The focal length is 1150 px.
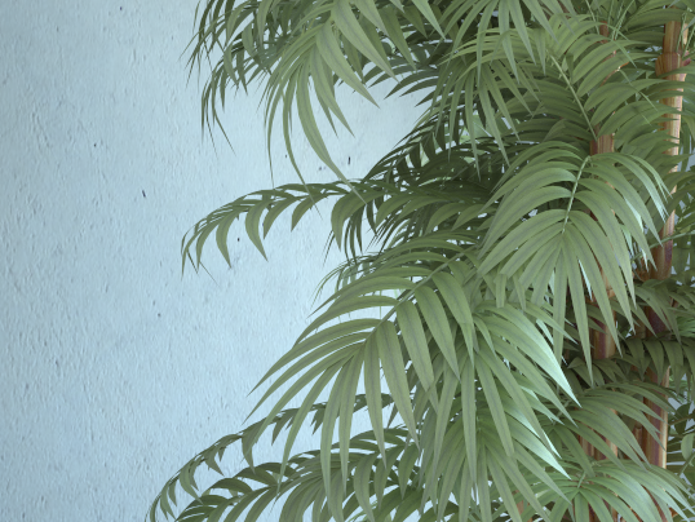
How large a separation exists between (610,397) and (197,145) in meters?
1.25

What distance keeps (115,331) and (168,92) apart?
452mm

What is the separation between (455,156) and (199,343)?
97 centimetres

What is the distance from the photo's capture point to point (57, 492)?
2.02 m

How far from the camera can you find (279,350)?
2.27m

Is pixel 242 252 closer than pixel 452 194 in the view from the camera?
No

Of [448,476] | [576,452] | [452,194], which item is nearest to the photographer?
[448,476]

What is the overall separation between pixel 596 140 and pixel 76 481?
4.07 feet

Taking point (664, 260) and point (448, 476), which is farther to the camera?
point (664, 260)

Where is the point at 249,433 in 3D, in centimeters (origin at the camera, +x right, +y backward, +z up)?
(-10, -121, -18)

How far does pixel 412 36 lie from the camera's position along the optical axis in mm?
1284

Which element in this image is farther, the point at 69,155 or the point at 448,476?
the point at 69,155

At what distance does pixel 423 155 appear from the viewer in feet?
5.09

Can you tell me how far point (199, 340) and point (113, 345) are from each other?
172 millimetres

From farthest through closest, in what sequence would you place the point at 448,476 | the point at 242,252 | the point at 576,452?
1. the point at 242,252
2. the point at 576,452
3. the point at 448,476

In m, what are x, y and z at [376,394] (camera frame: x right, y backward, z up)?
(0.02, -0.87, -0.10)

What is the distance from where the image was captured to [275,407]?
35.4 inches

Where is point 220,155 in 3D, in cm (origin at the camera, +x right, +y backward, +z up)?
(-24, -219, 20)

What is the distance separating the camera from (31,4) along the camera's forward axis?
6.50 feet

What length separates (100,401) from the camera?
6.77 feet

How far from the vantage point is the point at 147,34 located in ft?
6.90

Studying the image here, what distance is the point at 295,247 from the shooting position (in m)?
2.28

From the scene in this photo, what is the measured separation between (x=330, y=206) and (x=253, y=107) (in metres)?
0.26
